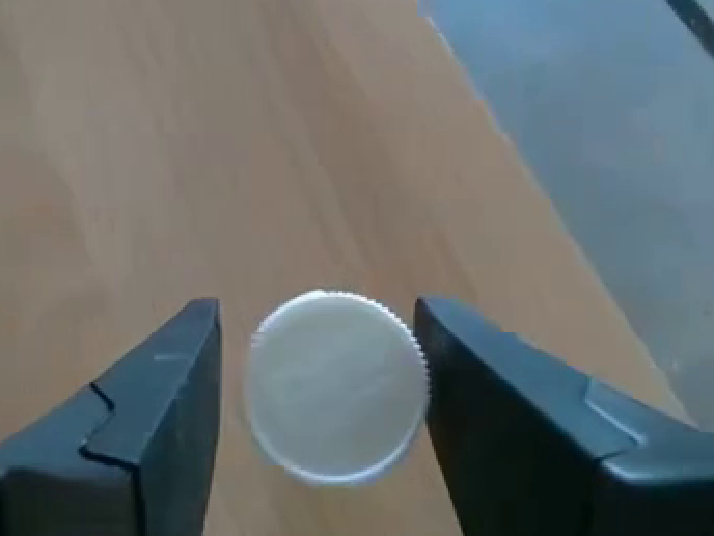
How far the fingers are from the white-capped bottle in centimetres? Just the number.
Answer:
1.7
